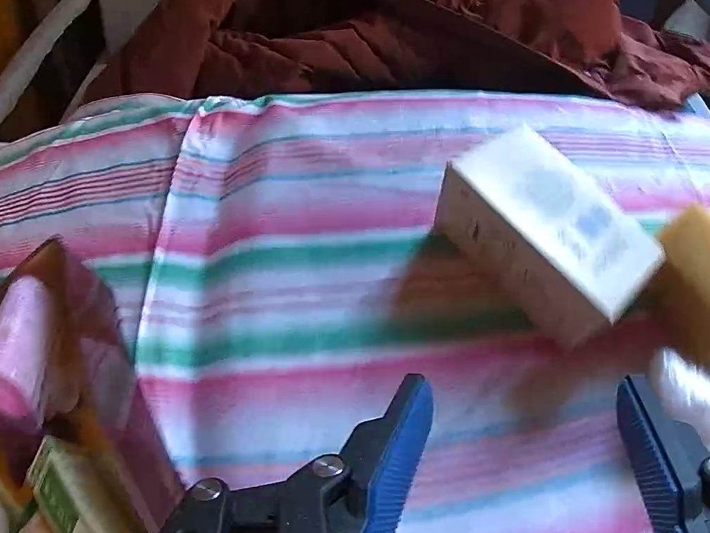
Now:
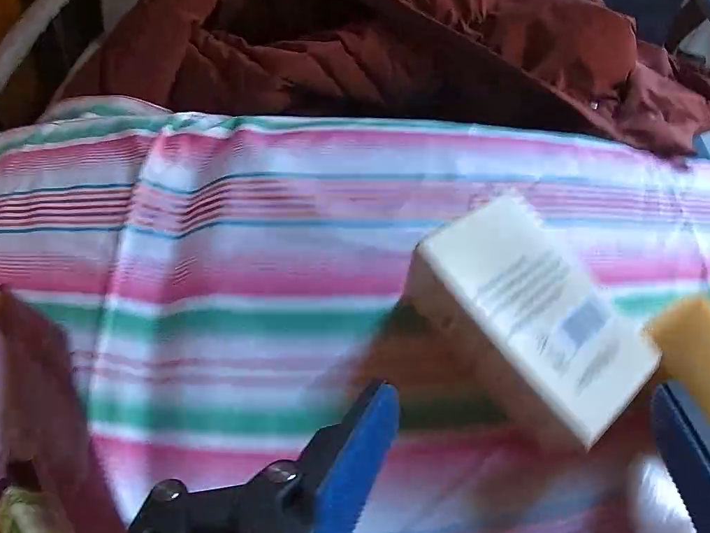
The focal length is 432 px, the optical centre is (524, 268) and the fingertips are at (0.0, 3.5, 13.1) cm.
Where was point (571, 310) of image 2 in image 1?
[584, 211]
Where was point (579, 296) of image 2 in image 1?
[590, 199]
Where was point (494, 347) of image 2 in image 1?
[519, 241]
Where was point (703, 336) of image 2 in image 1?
[702, 239]
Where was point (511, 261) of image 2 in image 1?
[529, 170]
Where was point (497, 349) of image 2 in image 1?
[522, 241]
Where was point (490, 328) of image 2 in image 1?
[514, 224]
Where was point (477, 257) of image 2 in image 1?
[499, 169]
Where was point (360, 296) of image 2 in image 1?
[394, 229]
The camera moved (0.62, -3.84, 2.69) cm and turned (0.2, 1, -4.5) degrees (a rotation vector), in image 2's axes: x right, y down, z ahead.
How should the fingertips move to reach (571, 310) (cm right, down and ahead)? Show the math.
Match in image 1: (584, 211)
Lens distortion: small
Without the rotation = (584, 211) rotated by (-0.2, -1, 4.5) degrees = (581, 217)
Parallax in y = 217 - 310 = -93 px
Pixels from centre = 217 - 268 = -51 px
Depth = (focal length * move down - pixels from centre * move ahead) / parallax = (432 * (-3.84) - (-51) * 2.69) / (-93) = (-1658.88 - (-137.19)) / (-93) = -1521.69 / (-93) = 16.4 cm
Right of the camera = (x - centre x) * depth / focal length = (571 - 524) * 16.4 / 432 = 1.8 cm
Down from the camera = (y - centre y) * depth / focal length = (310 - 268) * 16.4 / 432 = 1.6 cm
Offset = (right, down, depth) - fingertips = (1.8, 1.6, 16.4) - (0.0, 3.5, 13.1) = (1.8, -1.9, 3.3) cm
Between the fingers? no
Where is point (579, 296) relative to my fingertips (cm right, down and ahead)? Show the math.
Match in image 1: (590, 199)
Lens distortion: small
Without the rotation = (590, 199) rotated by (-0.2, -1, 4.5) degrees = (587, 206)
Parallax in y = 206 - 296 = -90 px
Pixels from centre = 206 - 268 = -62 px
Depth = (focal length * move down - pixels from centre * move ahead) / parallax = (432 * (-3.84) - (-62) * 2.69) / (-90) = (-1658.88 - (-166.78)) / (-90) = -1492.1 / (-90) = 16.6 cm
Right of the camera = (x - centre x) * depth / focal length = (579 - 524) * 16.6 / 432 = 2.1 cm
Down from the camera = (y - centre y) * depth / focal length = (296 - 268) * 16.6 / 432 = 1.1 cm
Offset = (right, down, depth) - fingertips = (2.1, 1.1, 16.6) - (0.0, 3.5, 13.1) = (2.1, -2.4, 3.5) cm
Between the fingers? no
